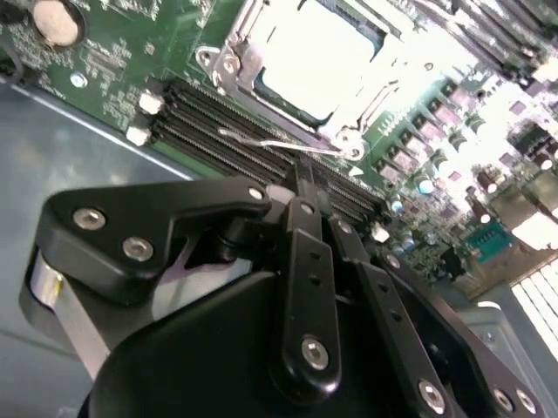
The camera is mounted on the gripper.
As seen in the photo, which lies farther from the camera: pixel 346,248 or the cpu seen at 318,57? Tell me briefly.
Looks like the cpu seen at 318,57.
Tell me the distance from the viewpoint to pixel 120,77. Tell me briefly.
Close to 179 millimetres.
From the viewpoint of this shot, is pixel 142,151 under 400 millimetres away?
yes
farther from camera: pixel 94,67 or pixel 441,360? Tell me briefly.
Farther: pixel 94,67
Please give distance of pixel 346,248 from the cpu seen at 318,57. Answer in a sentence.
I'd say 97 millimetres.
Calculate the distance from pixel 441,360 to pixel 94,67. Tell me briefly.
About 198 millimetres apart.
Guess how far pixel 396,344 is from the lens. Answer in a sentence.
Its depth is about 73 millimetres.
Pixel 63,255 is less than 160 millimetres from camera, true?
yes
